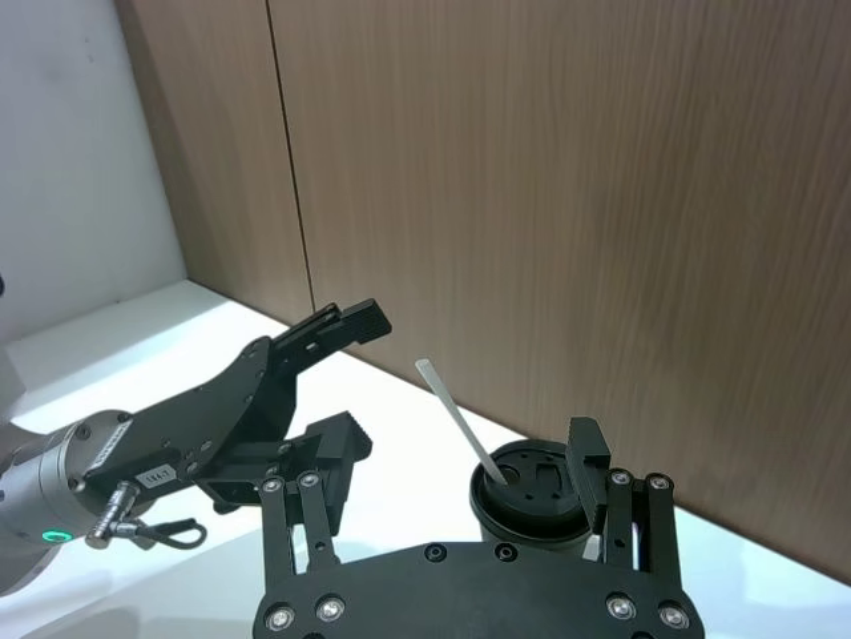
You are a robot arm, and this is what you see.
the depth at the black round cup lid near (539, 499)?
33.4 cm.

